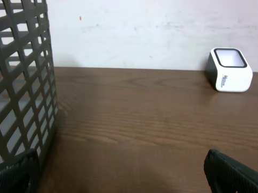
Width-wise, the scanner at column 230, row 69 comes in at 13.0 centimetres.
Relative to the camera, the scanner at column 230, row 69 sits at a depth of 44.6 centimetres.
